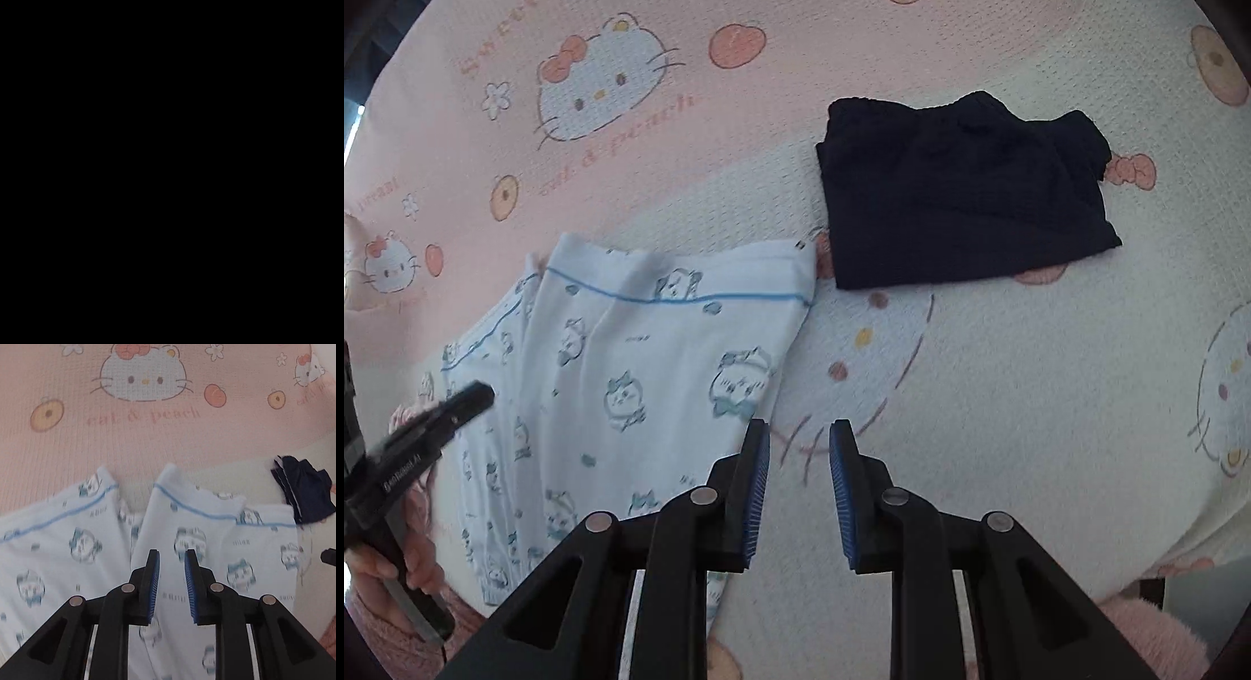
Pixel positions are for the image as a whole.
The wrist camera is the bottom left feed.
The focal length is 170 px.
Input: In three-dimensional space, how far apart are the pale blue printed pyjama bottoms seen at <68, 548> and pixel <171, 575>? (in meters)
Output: 0.119
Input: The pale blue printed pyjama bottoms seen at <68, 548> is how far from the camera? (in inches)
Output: 6.5
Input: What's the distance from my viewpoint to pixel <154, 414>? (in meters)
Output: 0.281
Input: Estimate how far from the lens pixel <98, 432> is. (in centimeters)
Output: 24.3
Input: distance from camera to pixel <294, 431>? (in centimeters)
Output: 34.7
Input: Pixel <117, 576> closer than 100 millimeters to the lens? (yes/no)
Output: no
